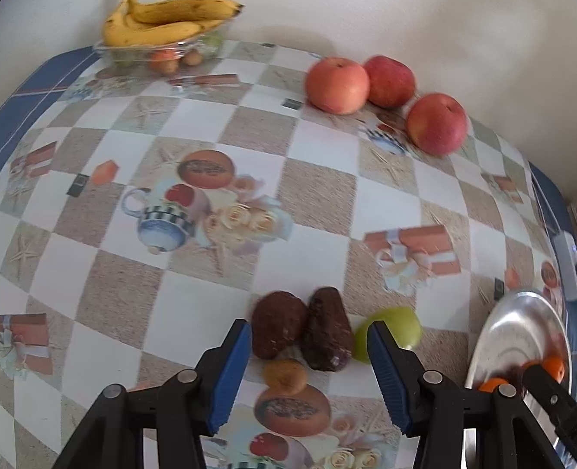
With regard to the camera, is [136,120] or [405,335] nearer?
[405,335]

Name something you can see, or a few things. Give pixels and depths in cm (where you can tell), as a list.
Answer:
- small tan fruit (286, 377): 14.3 cm
- green fruit (393, 331)

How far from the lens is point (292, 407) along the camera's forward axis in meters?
0.152

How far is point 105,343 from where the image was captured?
0.148m

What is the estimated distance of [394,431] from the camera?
0.149 meters

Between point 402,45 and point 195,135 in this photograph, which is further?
point 402,45

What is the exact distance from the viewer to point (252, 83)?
293mm

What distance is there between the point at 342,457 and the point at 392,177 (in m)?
0.251

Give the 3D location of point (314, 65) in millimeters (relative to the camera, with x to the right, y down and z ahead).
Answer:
(26, -191, 254)

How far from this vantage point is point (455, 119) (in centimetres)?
23.9

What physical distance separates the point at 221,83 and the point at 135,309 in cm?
27.1

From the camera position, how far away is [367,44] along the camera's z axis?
0.325 m

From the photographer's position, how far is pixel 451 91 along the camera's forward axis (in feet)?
1.126

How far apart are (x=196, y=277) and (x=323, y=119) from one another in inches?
8.29

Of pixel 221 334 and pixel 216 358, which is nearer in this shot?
pixel 216 358

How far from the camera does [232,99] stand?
0.881ft

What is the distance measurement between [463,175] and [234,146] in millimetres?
278

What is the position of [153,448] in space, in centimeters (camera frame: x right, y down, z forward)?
(-9.8, 14.3, 12.1)
